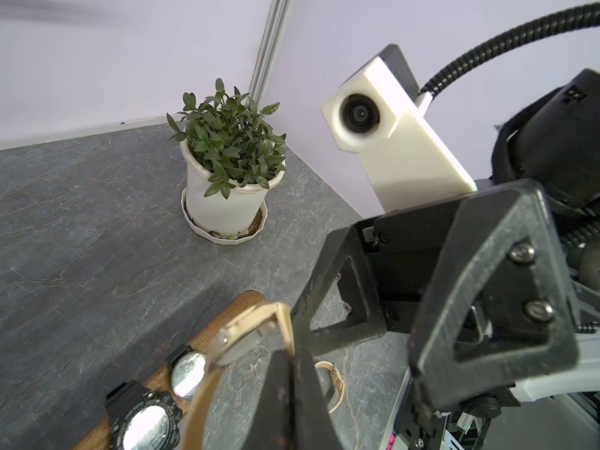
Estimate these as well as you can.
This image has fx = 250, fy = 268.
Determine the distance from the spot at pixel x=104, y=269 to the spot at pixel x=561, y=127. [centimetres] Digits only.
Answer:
47.1
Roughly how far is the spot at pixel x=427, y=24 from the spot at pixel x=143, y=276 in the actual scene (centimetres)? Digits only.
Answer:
68.2
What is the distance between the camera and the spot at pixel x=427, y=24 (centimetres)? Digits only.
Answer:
52.1
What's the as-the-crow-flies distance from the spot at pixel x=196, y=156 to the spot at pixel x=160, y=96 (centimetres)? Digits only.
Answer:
34.8
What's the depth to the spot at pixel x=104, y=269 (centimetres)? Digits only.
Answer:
34.7
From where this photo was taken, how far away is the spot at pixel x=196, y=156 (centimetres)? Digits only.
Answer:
35.2
